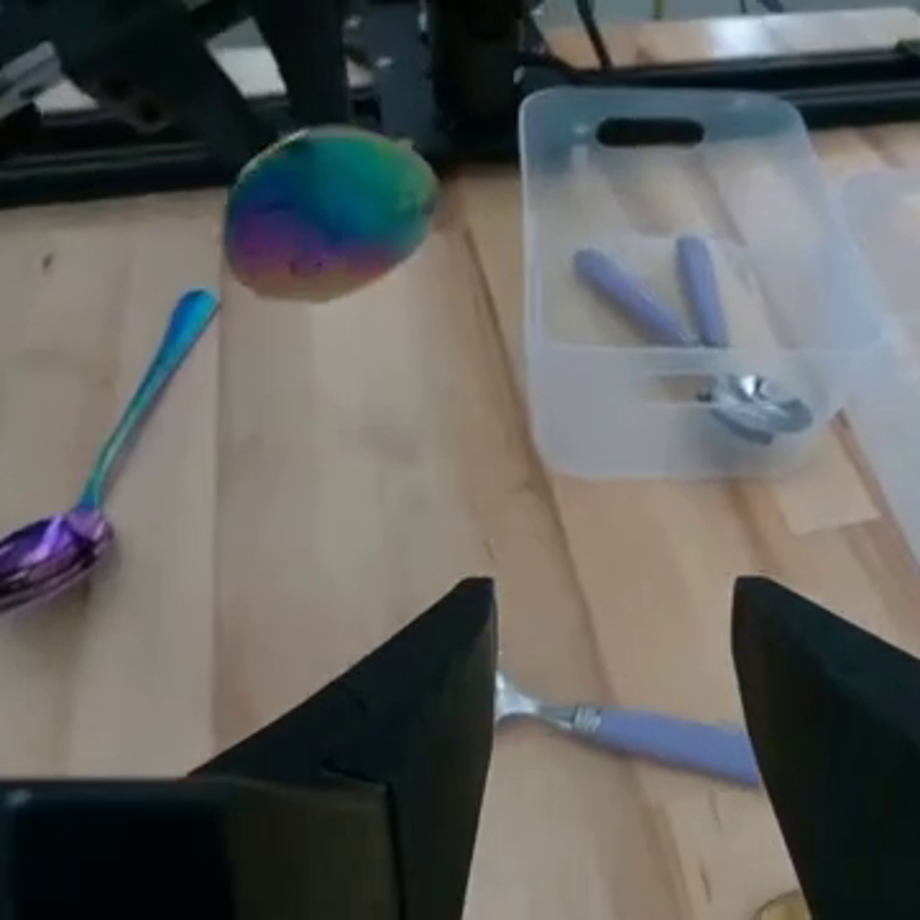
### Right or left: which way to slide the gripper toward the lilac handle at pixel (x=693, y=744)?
right

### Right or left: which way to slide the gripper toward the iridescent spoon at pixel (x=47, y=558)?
left

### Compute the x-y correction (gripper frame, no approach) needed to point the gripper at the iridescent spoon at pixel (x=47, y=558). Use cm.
left by 19.5 cm; down by 8.3 cm

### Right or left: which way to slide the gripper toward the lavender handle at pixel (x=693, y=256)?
right

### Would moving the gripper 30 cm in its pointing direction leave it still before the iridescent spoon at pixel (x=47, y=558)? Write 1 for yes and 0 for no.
0

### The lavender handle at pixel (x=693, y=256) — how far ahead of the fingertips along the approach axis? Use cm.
37.4 cm

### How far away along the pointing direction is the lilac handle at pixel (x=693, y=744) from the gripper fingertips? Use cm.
13.5 cm

